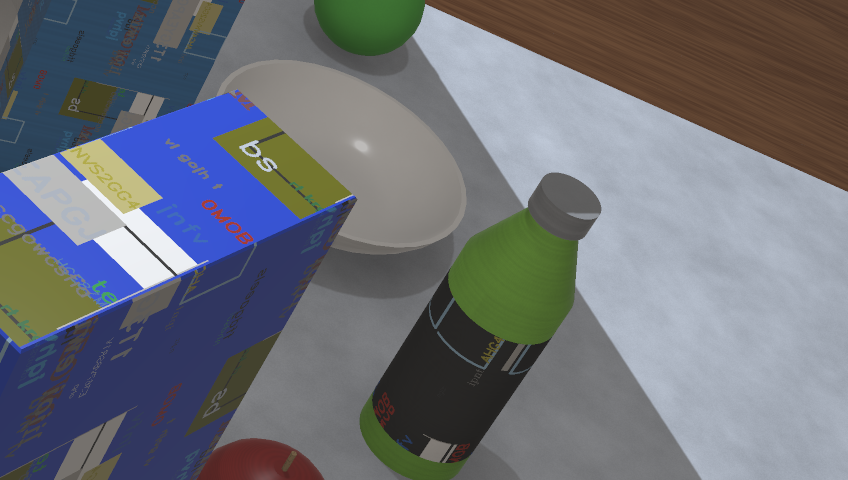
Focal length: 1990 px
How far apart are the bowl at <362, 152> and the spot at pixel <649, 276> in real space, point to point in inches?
It's about 7.5 in.
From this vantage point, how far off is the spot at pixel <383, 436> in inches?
About 37.0 in.
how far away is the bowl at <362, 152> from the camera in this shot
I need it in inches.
About 43.9 in from the camera.
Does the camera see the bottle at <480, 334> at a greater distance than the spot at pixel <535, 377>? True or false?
False
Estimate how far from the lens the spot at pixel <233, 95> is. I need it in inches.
Roughly 27.3 in from the viewpoint.
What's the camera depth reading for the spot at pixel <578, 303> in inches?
It's roughly 43.9 in from the lens.
